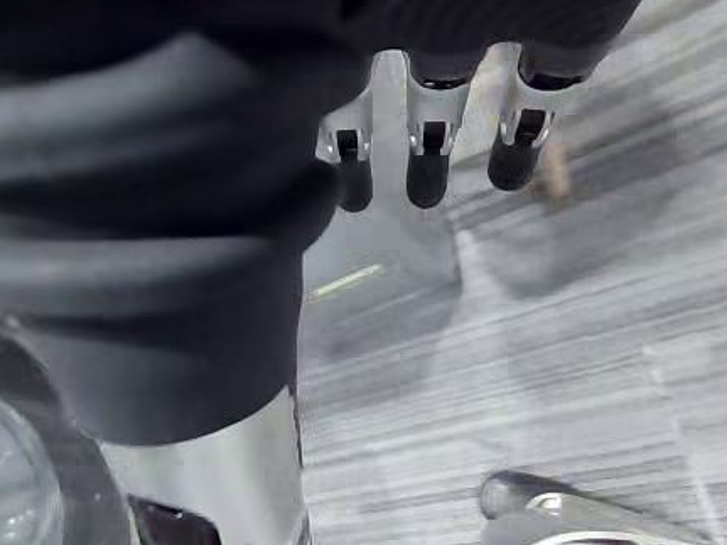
closer one (the point at [604, 414], the point at [527, 218]) = point at [604, 414]
depth reading for the point at [441, 166] (cm) = 17.8
depth to the point at [540, 368] (cm) = 58.3
the point at [365, 375] behind the point at [198, 520] (depth) (cm) = 60.9
